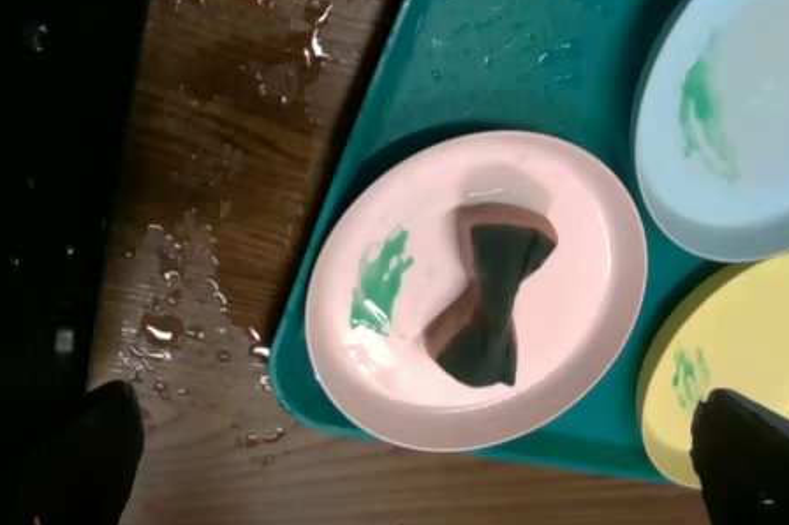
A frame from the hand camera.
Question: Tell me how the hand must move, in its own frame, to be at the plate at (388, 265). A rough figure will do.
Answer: Left by 2 centimeters / down by 8 centimeters / forward by 18 centimeters

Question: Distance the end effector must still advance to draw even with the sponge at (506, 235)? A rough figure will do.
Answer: 17 centimeters

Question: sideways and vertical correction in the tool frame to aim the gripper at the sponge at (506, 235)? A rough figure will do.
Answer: Right by 4 centimeters / down by 6 centimeters

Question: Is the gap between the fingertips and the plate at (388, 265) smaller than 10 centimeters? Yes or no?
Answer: No

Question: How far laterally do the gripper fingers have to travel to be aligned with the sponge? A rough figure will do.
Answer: Right by 4 centimeters

